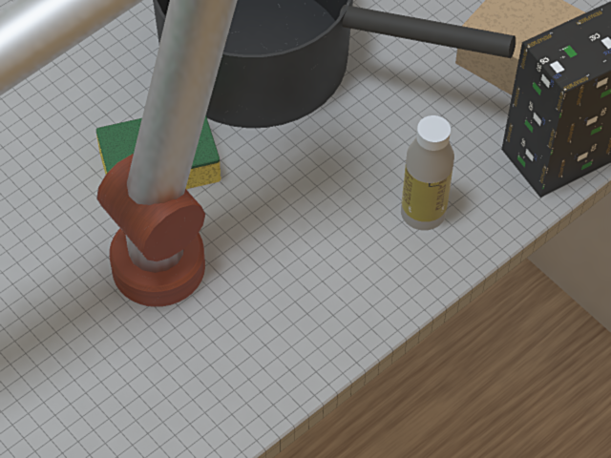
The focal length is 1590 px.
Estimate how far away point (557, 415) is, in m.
2.320
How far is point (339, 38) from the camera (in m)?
1.551
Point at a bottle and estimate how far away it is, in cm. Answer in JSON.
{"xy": [428, 175], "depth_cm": 145.3}
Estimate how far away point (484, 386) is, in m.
2.345
